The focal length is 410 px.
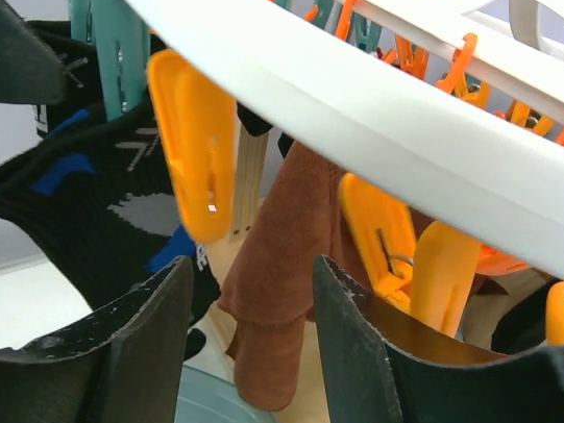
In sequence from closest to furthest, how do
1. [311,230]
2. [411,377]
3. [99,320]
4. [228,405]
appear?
1. [411,377]
2. [99,320]
3. [311,230]
4. [228,405]

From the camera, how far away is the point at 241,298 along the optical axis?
1.019 feet

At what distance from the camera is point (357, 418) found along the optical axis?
8.6 cm

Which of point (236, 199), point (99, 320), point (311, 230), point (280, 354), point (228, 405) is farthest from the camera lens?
point (236, 199)

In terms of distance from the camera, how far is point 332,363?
0.112 metres

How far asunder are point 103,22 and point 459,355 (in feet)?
0.470

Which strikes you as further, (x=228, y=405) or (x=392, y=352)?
(x=228, y=405)

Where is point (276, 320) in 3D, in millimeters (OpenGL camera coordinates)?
(-4, -82, -309)

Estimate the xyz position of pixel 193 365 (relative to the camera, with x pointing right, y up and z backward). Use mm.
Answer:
(-110, -190, -500)

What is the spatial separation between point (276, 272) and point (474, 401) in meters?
0.243

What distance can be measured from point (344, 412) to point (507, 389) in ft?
0.206

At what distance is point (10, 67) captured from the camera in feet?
0.384

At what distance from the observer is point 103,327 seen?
79mm

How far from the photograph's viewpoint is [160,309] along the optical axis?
94 mm

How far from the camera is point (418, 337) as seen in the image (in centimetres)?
7.8

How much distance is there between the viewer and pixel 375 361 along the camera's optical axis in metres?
0.072

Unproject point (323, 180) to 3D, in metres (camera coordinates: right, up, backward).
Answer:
(0.025, 0.019, -0.251)

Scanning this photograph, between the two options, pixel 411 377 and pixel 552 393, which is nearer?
pixel 552 393

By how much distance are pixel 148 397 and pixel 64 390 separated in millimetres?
41

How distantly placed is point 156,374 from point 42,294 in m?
0.567

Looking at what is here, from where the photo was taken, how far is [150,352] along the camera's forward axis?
0.087 m

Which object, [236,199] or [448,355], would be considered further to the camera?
[236,199]

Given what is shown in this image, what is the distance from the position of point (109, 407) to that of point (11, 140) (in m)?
0.572
